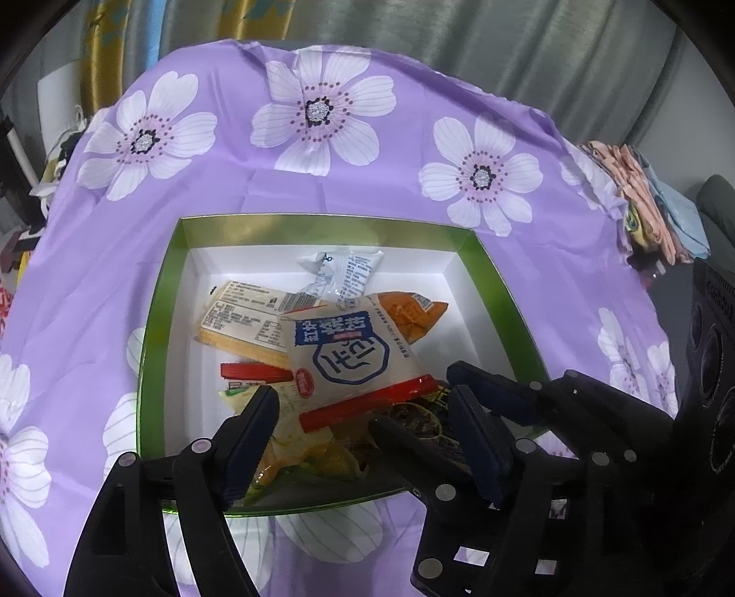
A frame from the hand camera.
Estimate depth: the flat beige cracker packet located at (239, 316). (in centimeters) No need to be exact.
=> 20 centimeters
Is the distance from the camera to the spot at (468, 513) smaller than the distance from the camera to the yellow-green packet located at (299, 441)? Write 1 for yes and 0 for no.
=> 1
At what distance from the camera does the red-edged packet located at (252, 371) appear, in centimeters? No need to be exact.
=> 18 centimeters
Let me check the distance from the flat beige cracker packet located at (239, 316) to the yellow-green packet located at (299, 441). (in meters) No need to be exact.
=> 0.11 meters
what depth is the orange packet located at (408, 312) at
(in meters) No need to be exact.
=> 0.20 meters
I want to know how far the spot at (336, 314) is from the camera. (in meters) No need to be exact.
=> 0.18 meters
